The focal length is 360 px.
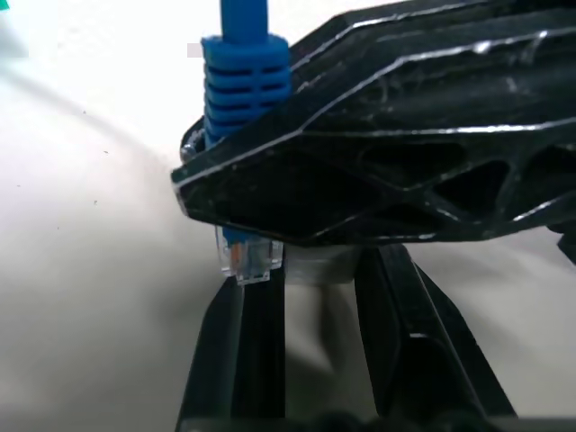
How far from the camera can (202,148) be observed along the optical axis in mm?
62

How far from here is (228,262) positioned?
68 mm

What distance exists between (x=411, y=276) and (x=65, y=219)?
0.332 ft

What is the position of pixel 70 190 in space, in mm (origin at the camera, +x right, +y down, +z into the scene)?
(-71, -9, 115)

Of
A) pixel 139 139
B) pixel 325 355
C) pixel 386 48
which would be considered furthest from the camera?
pixel 139 139

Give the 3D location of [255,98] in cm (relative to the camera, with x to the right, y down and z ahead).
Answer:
(-0.5, -1.9, 5.7)

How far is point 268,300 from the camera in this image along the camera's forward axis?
0.230ft

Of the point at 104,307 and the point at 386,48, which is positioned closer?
the point at 386,48

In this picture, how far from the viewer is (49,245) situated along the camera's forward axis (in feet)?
0.34

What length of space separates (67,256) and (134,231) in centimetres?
1.9

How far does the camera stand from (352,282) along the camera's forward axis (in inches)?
4.01

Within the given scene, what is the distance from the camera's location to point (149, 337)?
88 mm

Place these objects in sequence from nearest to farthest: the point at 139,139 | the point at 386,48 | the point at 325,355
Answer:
the point at 386,48
the point at 325,355
the point at 139,139

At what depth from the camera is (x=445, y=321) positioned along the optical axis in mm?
63

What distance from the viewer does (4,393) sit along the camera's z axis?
7.8 cm

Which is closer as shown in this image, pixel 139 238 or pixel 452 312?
pixel 452 312

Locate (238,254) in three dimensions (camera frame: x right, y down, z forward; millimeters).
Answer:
(-9, 7, 66)

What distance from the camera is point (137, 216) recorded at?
0.11 m

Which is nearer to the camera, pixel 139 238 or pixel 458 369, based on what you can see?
pixel 458 369

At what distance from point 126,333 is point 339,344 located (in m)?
0.05

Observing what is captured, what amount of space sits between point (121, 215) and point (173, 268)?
0.089 ft

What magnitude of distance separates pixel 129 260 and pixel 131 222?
1.4cm

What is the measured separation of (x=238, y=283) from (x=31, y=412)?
5.6 centimetres
